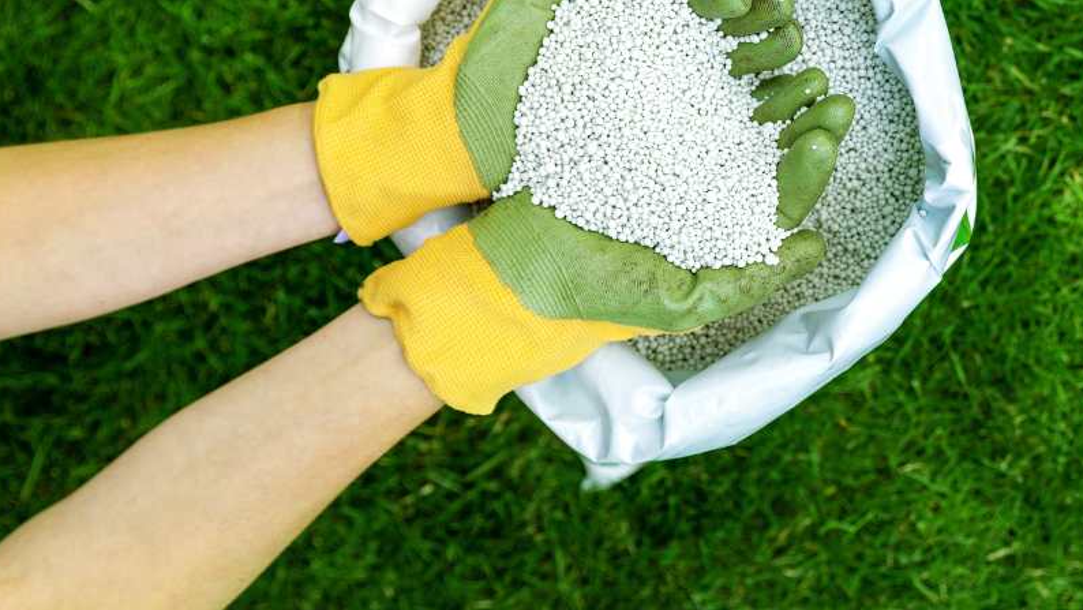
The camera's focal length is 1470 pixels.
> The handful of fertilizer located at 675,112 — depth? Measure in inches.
It's 26.9 in away.
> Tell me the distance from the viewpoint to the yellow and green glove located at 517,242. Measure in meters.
Around 0.661 m.
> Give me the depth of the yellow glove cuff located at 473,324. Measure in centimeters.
Depth: 65.3 cm.
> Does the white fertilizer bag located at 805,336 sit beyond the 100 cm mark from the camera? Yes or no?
No.
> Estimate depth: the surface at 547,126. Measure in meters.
Maybe 0.672 m.
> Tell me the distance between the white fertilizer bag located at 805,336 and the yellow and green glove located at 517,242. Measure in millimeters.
They're about 143 mm apart.
